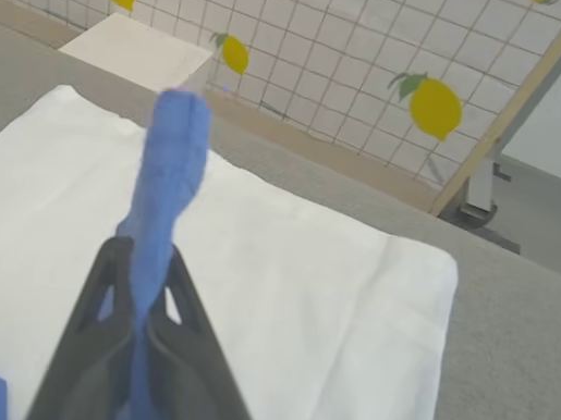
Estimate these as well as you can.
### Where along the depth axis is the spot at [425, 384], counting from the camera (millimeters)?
352 mm

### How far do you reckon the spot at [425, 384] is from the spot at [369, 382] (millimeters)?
36 mm

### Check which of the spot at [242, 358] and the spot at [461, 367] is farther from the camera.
The spot at [461, 367]

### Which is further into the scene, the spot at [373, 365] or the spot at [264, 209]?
The spot at [264, 209]

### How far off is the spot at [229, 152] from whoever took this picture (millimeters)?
454 mm

